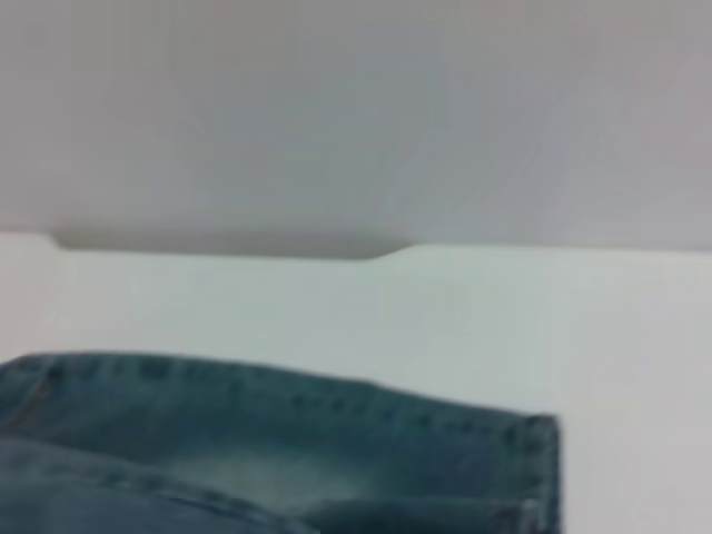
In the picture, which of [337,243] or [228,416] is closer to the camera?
[228,416]

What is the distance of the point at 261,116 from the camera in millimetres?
510

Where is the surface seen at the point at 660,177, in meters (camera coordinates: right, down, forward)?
(0.208, -0.064, 0.477)

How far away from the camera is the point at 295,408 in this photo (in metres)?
0.474

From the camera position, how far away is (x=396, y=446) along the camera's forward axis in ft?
1.437

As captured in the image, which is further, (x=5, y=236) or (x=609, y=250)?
(x=5, y=236)

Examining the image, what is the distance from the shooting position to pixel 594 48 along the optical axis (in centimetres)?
41.1

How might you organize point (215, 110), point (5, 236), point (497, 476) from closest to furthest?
1. point (497, 476)
2. point (215, 110)
3. point (5, 236)

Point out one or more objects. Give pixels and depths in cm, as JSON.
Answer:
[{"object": "leg hem", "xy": [522, 445], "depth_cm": 42.1}]

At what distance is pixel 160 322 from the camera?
1.881 ft

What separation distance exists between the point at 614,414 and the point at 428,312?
0.156m

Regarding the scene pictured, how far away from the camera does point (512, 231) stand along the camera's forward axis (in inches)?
21.68

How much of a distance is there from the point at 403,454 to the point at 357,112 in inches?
9.45

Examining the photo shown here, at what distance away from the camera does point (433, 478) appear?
416 millimetres

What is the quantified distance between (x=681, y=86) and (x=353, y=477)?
1.042 feet

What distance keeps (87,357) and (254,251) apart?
6.95 inches

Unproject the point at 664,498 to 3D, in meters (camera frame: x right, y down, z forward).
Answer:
(0.171, 0.131, 0.386)

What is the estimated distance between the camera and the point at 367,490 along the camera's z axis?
419 millimetres
